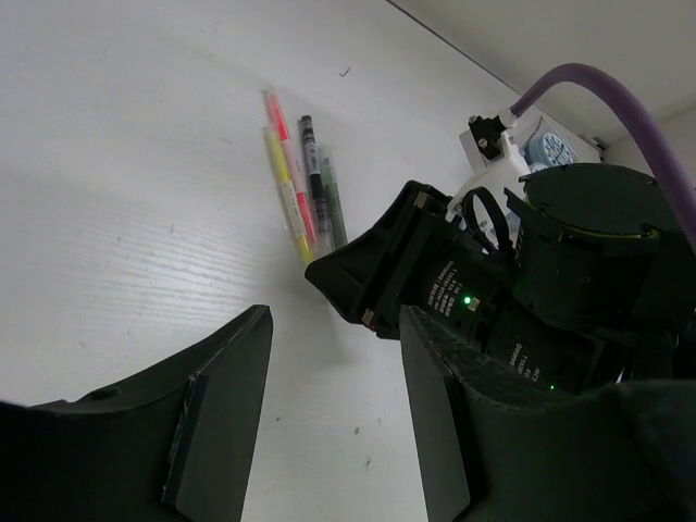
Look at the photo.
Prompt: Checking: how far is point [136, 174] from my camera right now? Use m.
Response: Roughly 0.287 m.

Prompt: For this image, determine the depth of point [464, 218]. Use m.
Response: Roughly 0.266 m.

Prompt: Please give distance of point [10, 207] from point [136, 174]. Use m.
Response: Best guess: 0.073 m.

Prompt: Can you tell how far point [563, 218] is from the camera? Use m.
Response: 0.161 m or so.

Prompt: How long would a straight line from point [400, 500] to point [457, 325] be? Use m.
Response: Roughly 0.192 m in a straight line.

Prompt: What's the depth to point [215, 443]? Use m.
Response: 0.090 m from the camera.

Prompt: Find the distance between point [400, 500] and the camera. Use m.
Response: 0.346 m from the camera.

